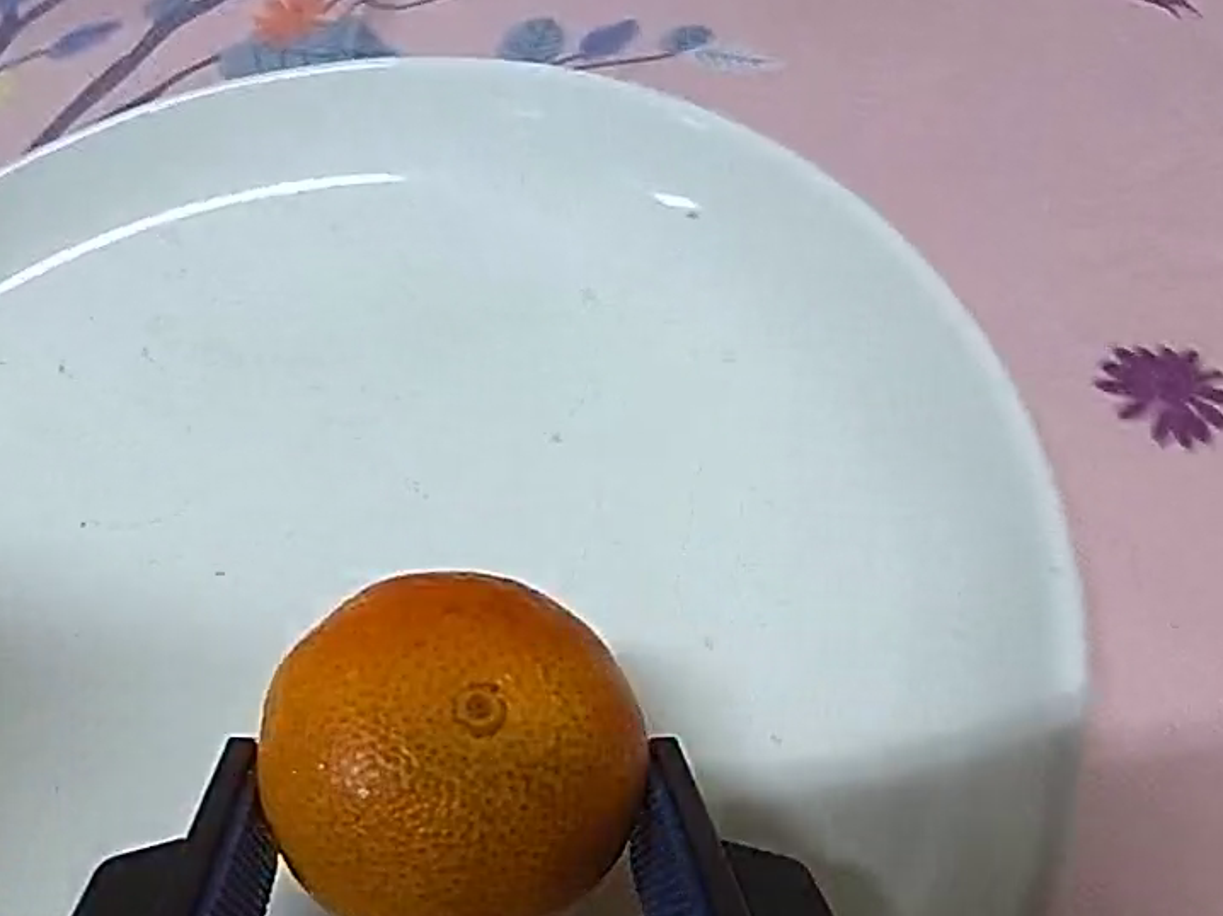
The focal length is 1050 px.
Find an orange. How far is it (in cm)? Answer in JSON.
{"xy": [453, 744], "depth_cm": 10.0}
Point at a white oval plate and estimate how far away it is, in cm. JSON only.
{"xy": [246, 353], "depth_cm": 20.1}
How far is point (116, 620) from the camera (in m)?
0.170
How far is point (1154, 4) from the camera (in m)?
0.230
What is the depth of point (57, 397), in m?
0.206
